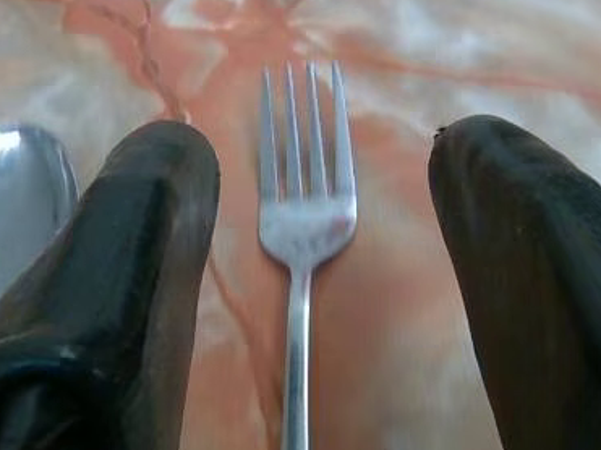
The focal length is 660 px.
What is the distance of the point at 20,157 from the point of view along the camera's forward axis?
16.1cm

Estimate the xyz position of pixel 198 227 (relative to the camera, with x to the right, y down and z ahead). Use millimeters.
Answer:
(-15, 0, 94)

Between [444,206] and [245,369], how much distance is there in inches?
2.04

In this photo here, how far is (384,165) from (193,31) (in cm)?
8.0

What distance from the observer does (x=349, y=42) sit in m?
0.181

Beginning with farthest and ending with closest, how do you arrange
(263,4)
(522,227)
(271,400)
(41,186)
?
(263,4), (41,186), (271,400), (522,227)

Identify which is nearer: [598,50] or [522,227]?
[522,227]

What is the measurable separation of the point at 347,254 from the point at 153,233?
0.256 ft

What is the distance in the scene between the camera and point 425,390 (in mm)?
121

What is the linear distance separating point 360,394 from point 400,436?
0.011m

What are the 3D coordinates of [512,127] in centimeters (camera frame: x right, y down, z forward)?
(3.0, -1.4, 9.1)

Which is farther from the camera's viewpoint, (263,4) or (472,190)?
(263,4)

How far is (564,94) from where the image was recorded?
158mm

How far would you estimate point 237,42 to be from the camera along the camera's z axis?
18.9 cm

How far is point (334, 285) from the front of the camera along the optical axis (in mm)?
136

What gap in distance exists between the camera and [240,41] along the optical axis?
0.189 meters

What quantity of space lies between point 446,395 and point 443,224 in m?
0.033

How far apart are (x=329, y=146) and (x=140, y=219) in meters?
0.097

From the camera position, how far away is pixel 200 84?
181mm

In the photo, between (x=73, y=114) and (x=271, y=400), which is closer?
(x=271, y=400)

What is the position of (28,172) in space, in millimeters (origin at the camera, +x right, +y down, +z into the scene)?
(-66, -13, 159)

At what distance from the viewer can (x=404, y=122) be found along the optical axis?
160 millimetres

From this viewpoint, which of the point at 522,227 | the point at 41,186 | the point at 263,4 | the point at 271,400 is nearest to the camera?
the point at 522,227
